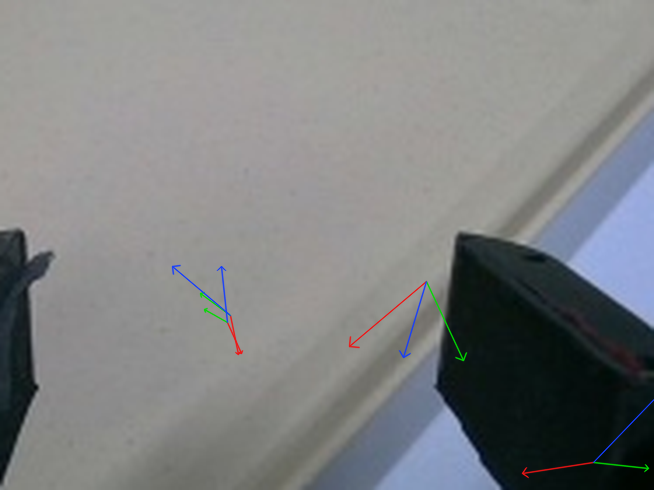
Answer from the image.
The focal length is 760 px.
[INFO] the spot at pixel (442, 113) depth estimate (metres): 0.199
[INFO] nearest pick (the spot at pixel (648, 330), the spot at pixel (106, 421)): spot at pixel (648, 330)
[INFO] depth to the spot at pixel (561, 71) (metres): 0.212
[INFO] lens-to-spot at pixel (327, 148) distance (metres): 0.189
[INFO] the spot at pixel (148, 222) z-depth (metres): 0.170
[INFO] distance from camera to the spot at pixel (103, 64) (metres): 0.193
